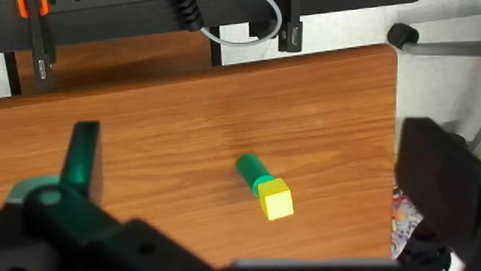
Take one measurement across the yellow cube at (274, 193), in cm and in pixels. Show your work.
Physical span ~ 4.1 cm
Edge pixels: (271, 180), (281, 217)
Span in pixels = sqrt((281 - 271)**2 + (217 - 180)**2) = 38 px
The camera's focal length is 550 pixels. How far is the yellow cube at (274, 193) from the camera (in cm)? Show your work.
Depth = focal length * physical span / span in pixels = 550 * 4.1 / 38 = 59.3 cm
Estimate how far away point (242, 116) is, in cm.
66.8
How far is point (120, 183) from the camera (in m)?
0.66
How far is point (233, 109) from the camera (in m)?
0.66
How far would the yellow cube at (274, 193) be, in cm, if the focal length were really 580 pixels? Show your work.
Depth = focal length * physical span / span in pixels = 580 * 4.1 / 38 = 62.6 cm
